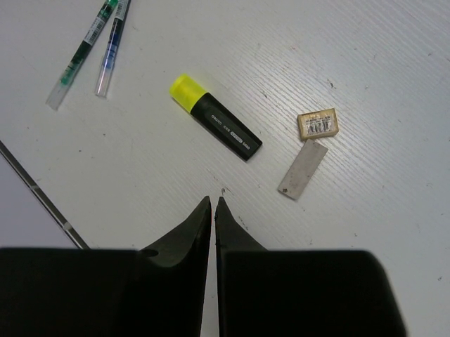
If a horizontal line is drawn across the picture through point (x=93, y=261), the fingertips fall above it.
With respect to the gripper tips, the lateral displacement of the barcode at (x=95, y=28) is 0.138 m to the left.
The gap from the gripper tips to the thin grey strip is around 0.272 m.
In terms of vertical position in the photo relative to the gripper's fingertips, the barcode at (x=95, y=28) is further up.
